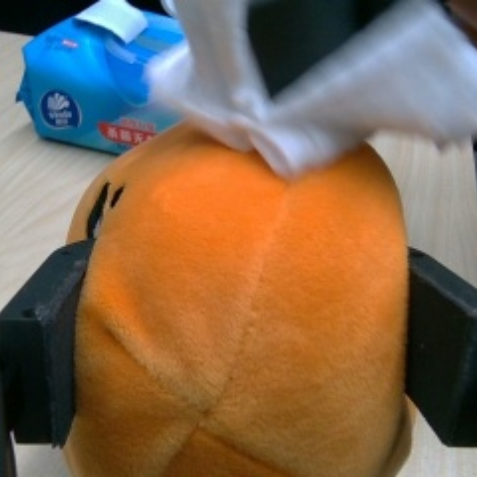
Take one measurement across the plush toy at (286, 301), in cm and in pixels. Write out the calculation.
True size: about 5.9 cm
Endpoints: (80, 301), (406, 301)
Size in the image = 406 - 80 = 326 px
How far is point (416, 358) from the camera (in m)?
0.081
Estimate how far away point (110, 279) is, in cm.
7.7
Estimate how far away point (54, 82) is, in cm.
28.7
